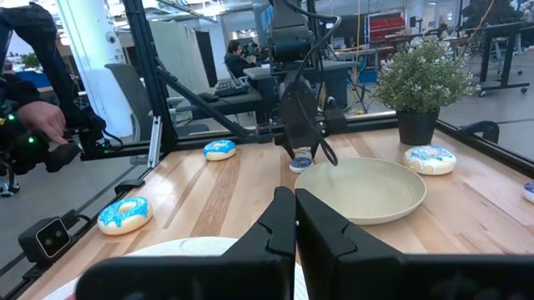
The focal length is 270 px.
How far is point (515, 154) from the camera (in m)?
0.480
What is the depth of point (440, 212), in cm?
37.8
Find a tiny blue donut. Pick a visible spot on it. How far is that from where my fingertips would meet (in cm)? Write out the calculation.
Where the fingertips would meet: at (293, 198), depth ≈ 10.9 cm
Tiny blue donut: at (219, 150), depth ≈ 67.3 cm
Ahead = object depth − fingertip depth = 67.3 − 10.9 = 56.4 cm
Right of the fingertips ≈ -12.8 cm
Down from the fingertips ≈ -2.4 cm
Straight-line distance = √(ahead² + right² + down²) = √(56.4² + (-12.8)² + (-2.4)²) = 57.9 cm
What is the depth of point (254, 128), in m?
0.823
